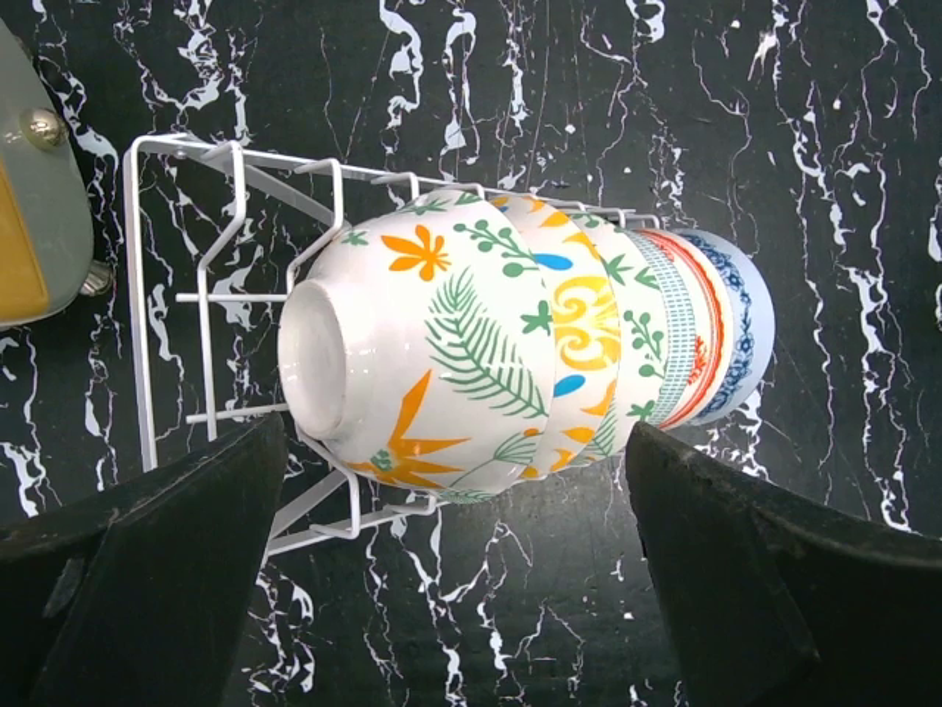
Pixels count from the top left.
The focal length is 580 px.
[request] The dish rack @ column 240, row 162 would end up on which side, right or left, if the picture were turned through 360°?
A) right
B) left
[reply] B)
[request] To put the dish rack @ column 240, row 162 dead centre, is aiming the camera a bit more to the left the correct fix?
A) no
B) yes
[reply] B)
